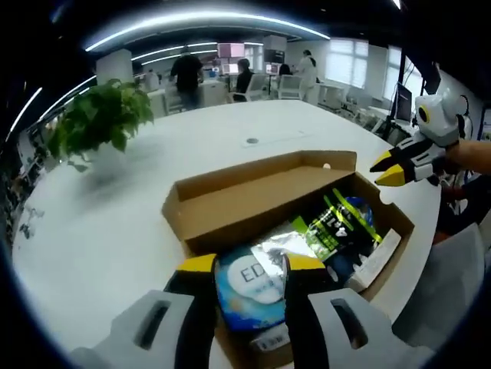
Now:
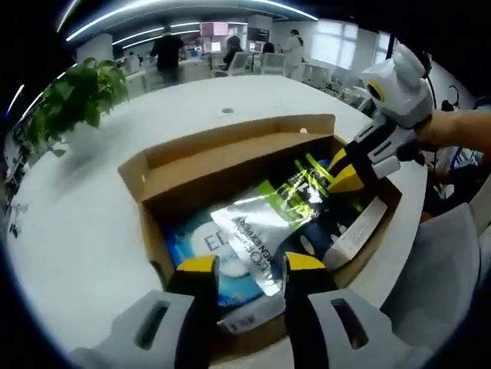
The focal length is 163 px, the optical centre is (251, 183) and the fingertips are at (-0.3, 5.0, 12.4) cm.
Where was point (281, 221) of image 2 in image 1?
[311, 254]
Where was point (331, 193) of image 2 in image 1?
[355, 226]
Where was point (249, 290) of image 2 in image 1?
[279, 315]
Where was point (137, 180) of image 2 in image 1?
[176, 217]
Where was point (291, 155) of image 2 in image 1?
[321, 193]
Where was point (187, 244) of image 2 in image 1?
[224, 276]
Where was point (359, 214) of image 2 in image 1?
[377, 245]
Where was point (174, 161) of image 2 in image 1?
[206, 194]
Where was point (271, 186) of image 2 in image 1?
[304, 222]
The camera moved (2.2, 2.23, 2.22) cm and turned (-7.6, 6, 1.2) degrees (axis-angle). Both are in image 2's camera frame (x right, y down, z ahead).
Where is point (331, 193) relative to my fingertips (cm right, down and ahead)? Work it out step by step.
Same point in image 1: (355, 226)
Lens distortion: too large to triangulate
Depth: about 18.9 cm
Right of the camera: about 10.2 cm
Down from the camera: about 1.3 cm
From the fingertips = (right, down, depth) - fingertips = (10.2, 1.3, 18.9) - (-0.3, 5.0, 12.4) = (10.5, -3.7, 6.5) cm
Would the fingertips close on that exact spot? no
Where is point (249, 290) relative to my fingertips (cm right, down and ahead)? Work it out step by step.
Same point in image 1: (279, 315)
Lens distortion: too large to triangulate
Depth: about 13.8 cm
Right of the camera: about -0.2 cm
Down from the camera: about 10.9 cm
From the fingertips = (right, down, depth) - fingertips = (-0.2, 10.9, 13.8) - (-0.3, 5.0, 12.4) = (0.1, 5.9, 1.4) cm
Would the fingertips close on that exact spot? no
